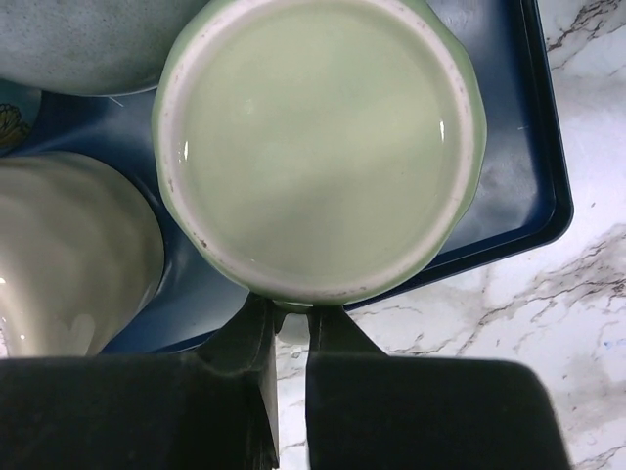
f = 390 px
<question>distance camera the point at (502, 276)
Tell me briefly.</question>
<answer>Somewhere near 19.3 centimeters.</answer>
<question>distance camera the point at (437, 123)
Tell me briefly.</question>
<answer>Somewhere near 8.8 centimeters.</answer>
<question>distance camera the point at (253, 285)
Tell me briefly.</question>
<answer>Somewhere near 9.5 centimeters.</answer>
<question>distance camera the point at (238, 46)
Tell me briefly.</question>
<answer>Somewhere near 8.4 centimeters.</answer>
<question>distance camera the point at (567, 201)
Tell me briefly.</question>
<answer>Somewhere near 16.9 centimeters.</answer>
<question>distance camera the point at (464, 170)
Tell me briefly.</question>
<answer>Somewhere near 8.9 centimeters.</answer>
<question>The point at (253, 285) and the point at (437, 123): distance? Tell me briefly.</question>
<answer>About 5.8 centimeters, straight-line.</answer>
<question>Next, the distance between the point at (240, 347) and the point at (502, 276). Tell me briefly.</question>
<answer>Close to 15.7 centimeters.</answer>
